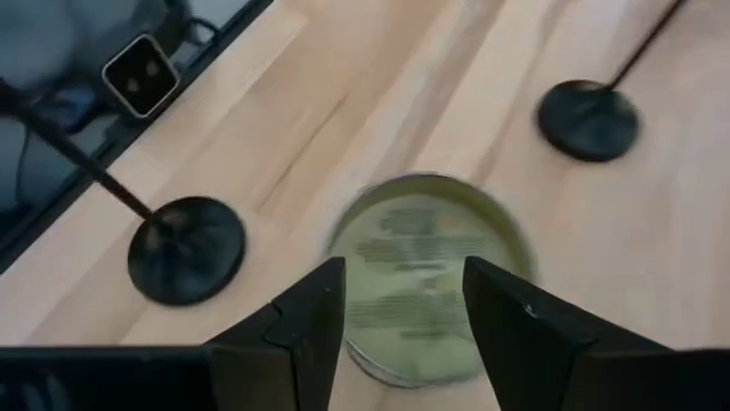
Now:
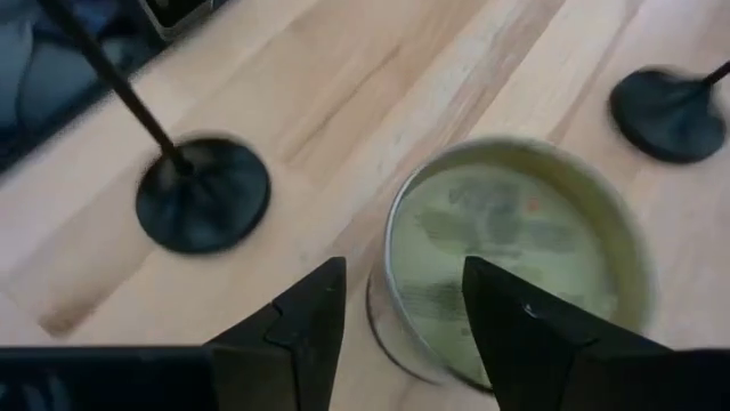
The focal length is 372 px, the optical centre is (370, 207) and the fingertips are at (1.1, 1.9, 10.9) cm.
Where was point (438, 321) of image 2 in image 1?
[380, 330]
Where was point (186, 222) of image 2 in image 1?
[176, 276]
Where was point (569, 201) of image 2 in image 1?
[478, 217]
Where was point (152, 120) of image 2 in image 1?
[130, 195]
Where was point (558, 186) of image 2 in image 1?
[466, 207]
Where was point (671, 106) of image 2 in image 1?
[585, 114]
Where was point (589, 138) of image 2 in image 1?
[520, 151]
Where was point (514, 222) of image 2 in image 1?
[436, 240]
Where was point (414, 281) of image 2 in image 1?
[356, 301]
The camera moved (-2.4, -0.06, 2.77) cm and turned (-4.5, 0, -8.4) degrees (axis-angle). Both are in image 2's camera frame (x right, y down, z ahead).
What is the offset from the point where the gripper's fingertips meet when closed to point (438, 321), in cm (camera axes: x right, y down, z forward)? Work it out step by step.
Same point in image 1: (380, 330)
Lens distortion: small
Corrected for the turn = (380, 330) rotated by (4.5, 0, 8.4) degrees = (364, 299)
Parallax in x = 364 - 438 = -74 px
Pixels from centre = 364 - 370 = -6 px
Depth = (focal length * move right - pixels from centre * move ahead) / parallax = (372 * (-2.4) - (-6) * 2.77) / (-74) = (-892.8 - (-16.62)) / (-74) = -876.18 / (-74) = 11.8 cm
Right of the camera = (x - centre x) * depth / focal length = (438 - 370) * 11.8 / 372 = 2.2 cm
Down from the camera = (y - centre y) * depth / focal length = (321 - 207) * 11.8 / 372 = 3.6 cm
Offset = (right, down, depth) - fingertips = (2.2, 3.6, 11.8) - (1.1, 1.9, 10.9) = (1.1, 1.7, 0.9) cm
Would closing now pinch that exact spot? no
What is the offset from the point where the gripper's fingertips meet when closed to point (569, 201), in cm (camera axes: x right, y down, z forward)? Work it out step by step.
Same point in image 1: (478, 217)
Lens distortion: small
Corrected for the turn = (478, 217) rotated by (4.5, 0, 8.4) degrees = (477, 204)
Parallax in x = 477 - 569 = -92 px
Pixels from centre = 477 - 370 = 107 px
Depth = (focal length * move right - pixels from centre * move ahead) / parallax = (372 * (-2.4) - 107 * 2.77) / (-92) = (-892.8 - 296.39) / (-92) = -1189.19 / (-92) = 12.9 cm
Right of the camera = (x - centre x) * depth / focal length = (569 - 370) * 12.9 / 372 = 6.9 cm
Down from the camera = (y - centre y) * depth / focal length = (201 - 207) * 12.9 / 372 = -0.2 cm
Offset = (right, down, depth) - fingertips = (6.9, -0.2, 12.9) - (1.1, 1.9, 10.9) = (5.8, -2.1, 2.0) cm
Would closing now pinch that exact spot? no
